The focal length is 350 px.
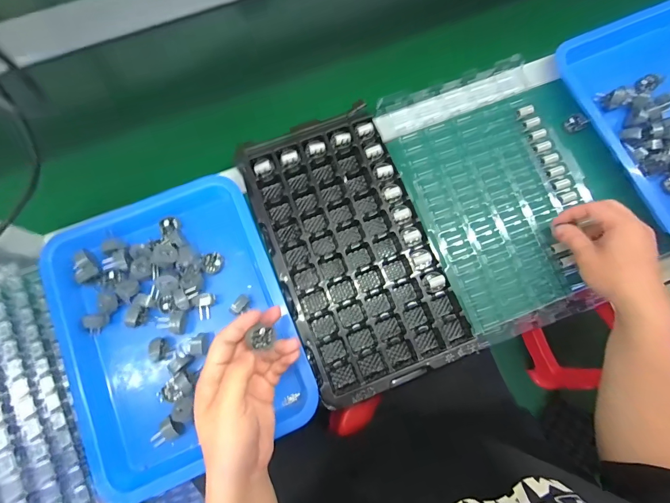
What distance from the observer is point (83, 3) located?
0.86m

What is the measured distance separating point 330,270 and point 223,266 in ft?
0.47

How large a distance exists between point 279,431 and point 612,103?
2.102 ft

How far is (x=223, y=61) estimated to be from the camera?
1289 mm

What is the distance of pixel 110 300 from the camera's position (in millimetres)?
431

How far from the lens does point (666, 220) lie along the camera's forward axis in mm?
454

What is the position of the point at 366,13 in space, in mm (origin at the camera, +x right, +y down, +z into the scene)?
(148, -1139, 1662)

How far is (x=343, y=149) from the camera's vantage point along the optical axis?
0.48 metres

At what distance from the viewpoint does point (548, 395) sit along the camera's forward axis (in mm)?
1101

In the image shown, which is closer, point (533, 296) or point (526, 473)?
point (526, 473)

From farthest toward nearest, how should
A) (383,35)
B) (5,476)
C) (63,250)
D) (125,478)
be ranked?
(383,35) → (63,250) → (125,478) → (5,476)

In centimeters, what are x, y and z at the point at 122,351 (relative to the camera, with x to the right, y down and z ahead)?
(-31.4, 14.7, 51.3)

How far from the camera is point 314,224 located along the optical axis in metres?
0.48

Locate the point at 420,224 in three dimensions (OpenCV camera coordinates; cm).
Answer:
(11.2, -3.5, 45.6)

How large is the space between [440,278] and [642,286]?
0.675 feet

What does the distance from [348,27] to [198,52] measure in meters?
0.90

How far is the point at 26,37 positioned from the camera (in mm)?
827

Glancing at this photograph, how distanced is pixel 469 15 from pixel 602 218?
1560mm

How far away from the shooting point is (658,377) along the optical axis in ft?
1.17

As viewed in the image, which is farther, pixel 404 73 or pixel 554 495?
pixel 404 73

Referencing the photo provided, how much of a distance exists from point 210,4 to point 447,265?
1.09 metres

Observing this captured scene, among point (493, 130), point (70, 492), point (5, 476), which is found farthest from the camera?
point (493, 130)

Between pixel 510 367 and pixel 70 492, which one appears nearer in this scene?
pixel 70 492
